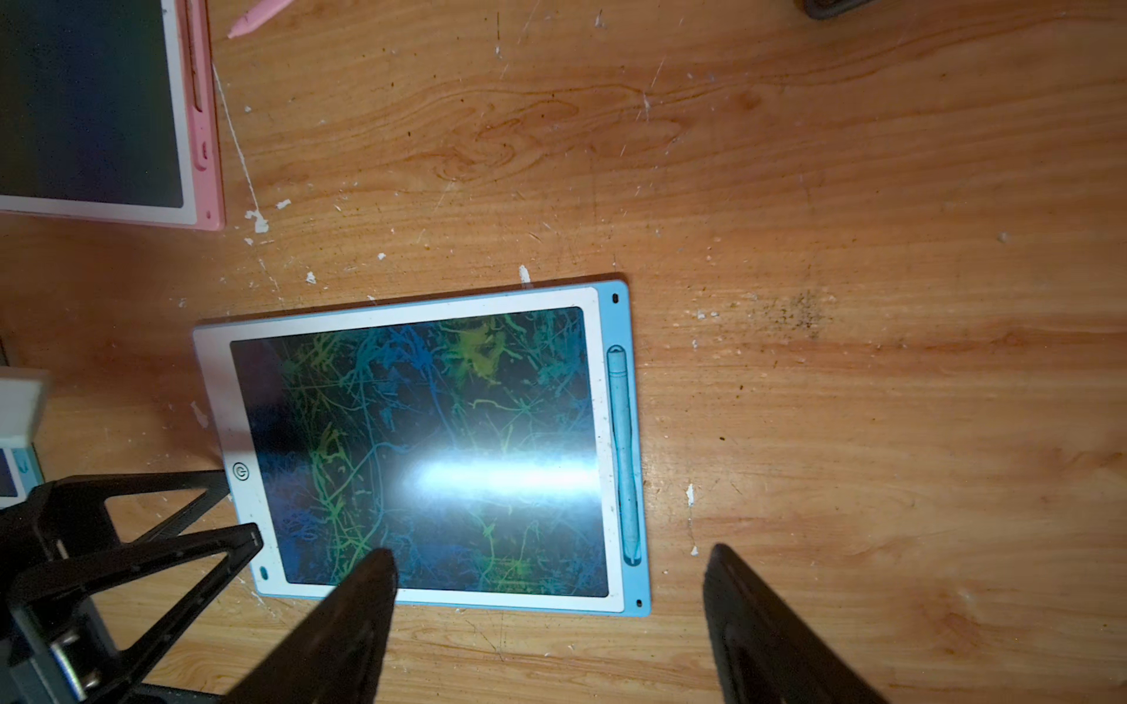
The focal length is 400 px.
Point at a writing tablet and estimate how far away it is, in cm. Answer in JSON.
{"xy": [432, 429], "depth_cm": 24.3}
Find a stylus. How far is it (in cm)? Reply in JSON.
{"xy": [616, 355], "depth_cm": 21.3}
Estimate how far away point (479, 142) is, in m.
0.209
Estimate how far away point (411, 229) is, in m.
0.225
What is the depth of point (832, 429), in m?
0.202
